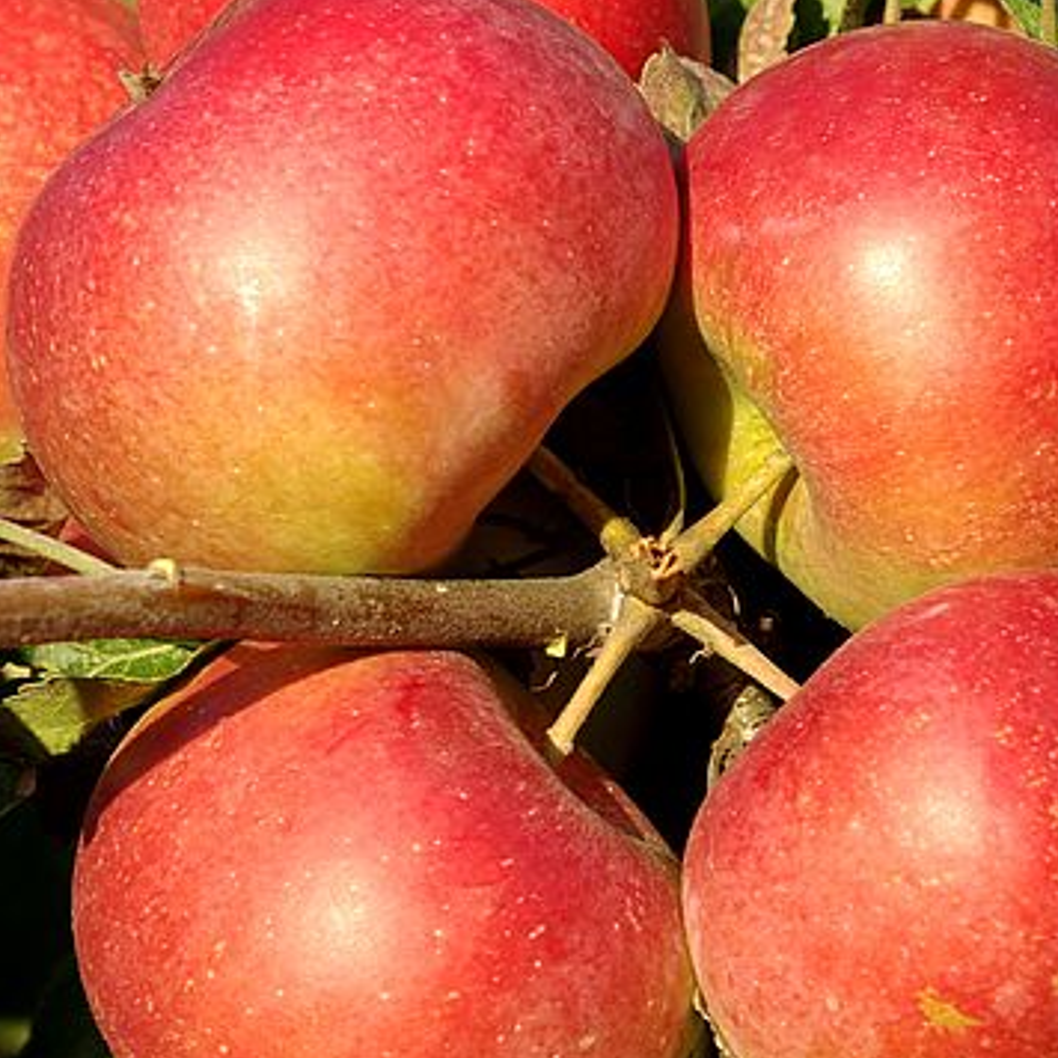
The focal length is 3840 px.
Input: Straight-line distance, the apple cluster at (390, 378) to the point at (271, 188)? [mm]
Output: 23 mm
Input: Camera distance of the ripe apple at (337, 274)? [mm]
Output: 395 mm
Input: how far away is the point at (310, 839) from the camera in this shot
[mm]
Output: 400 mm
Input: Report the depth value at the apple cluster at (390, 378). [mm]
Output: 396 mm
